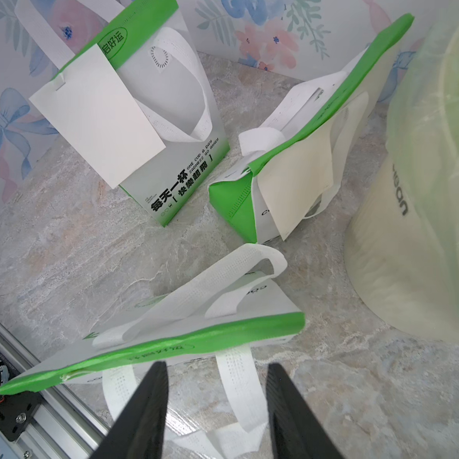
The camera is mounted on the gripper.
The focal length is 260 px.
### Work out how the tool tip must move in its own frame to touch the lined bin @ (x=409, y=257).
It's 163 millimetres to the right, 35 millimetres down and 132 millimetres forward in the gripper's frame.

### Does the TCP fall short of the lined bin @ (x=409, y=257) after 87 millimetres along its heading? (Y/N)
Y

